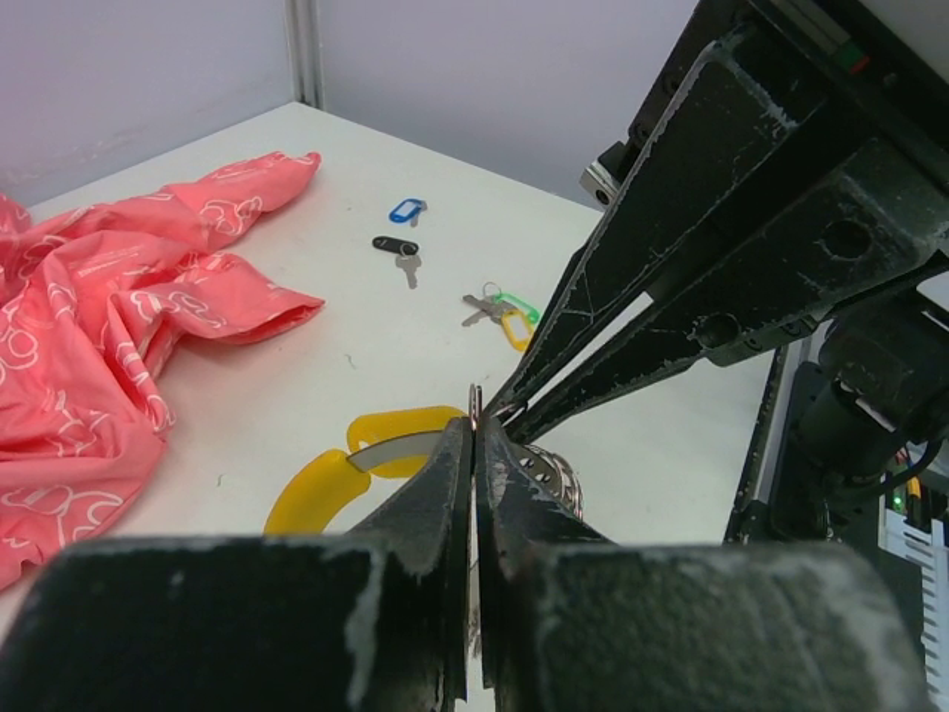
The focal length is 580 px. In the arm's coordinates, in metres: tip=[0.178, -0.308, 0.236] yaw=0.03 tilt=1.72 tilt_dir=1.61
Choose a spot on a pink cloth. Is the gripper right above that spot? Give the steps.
Pink cloth: pixel (159, 241)
Going straight down, the gripper lands at: (435, 710)
Offset right in the picture ≈ -0.242 m
Offset up in the picture ≈ 0.308 m
Picture right, in the arm's axes = (cos(yaw), sin(yaw)) = (cos(0.03), sin(0.03)) = (1.000, 0.030)
Picture up, in the arm's axes = (-sin(yaw), cos(yaw)) = (-0.030, 1.000)
Move = offset right × picture right + offset up × picture up = -0.242 × (1.000, 0.030) + 0.308 × (-0.030, 1.000) = (-0.251, 0.301) m
Goal = tip + move = (0.178, -0.308) + (-0.251, 0.301) = (-0.073, -0.007) m
Distance to move = √((-0.251)² + 0.301²) = 0.392 m
Lined up (within 0.02 m)? 0.392 ≥ 0.02, so no
